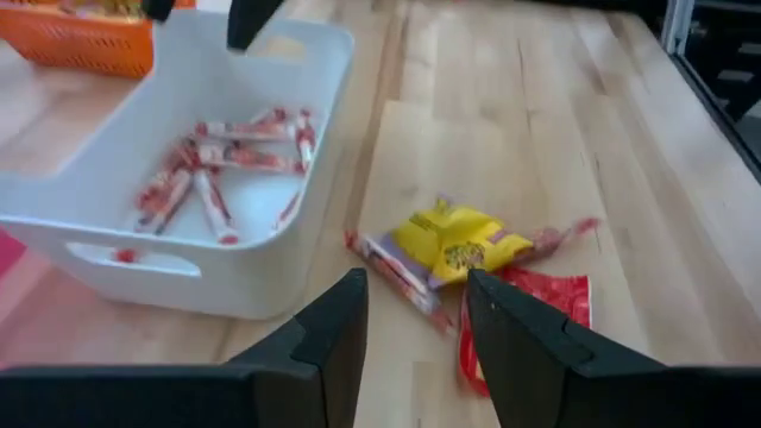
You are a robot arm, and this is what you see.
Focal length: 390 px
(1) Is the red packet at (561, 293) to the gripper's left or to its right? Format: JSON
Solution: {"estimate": "right"}
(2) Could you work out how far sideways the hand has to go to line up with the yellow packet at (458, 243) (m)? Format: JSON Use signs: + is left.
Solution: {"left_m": -0.034}
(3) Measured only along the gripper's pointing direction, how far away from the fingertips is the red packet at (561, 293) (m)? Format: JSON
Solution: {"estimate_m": 0.102}
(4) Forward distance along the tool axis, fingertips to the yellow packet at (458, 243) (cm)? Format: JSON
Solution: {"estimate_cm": 11.4}
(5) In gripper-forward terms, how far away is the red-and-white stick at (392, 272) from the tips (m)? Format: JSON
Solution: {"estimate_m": 0.106}
